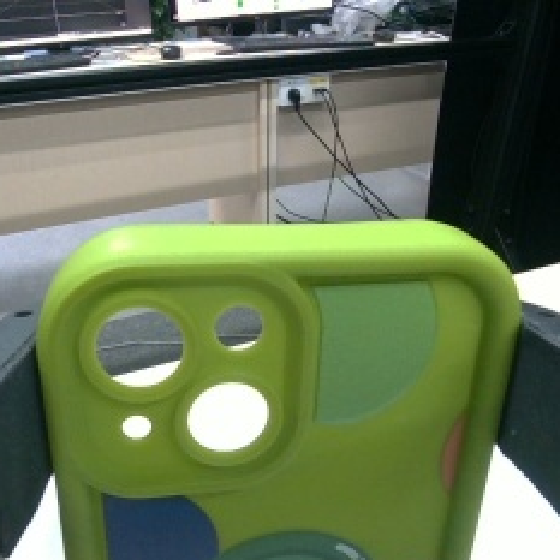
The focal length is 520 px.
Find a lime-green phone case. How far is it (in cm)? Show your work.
Pixel: (337, 493)
Opposite edges: (44, 398), (501, 398)
Apparent size = 501 − 44 = 457 px
True size ≈ 7.5 cm
Depth = focal length × true size / apparent size = 520 × 7.5 / 457 = 8.5 cm
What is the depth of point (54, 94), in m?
1.04
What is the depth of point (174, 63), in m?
1.05
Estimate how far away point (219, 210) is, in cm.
217.6
